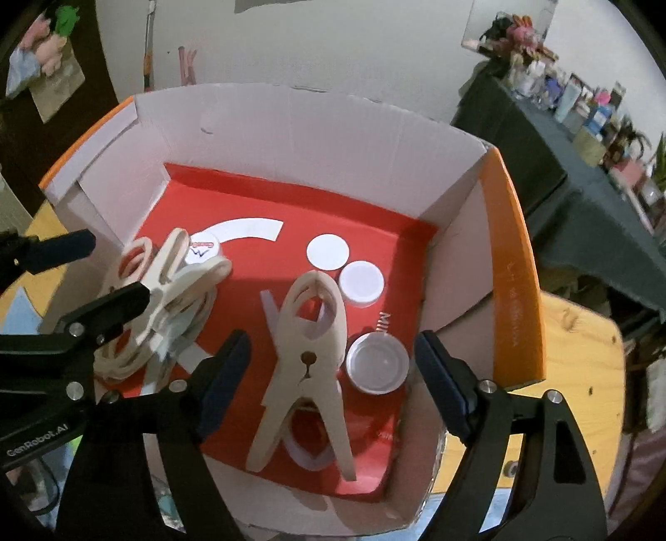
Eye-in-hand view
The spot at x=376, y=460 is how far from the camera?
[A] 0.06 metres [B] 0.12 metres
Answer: [B]
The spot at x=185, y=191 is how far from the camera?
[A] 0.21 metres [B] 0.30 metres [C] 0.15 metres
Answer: [A]
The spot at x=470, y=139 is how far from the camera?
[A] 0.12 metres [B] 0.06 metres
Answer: [A]
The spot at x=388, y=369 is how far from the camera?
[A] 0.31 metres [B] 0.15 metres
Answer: [B]
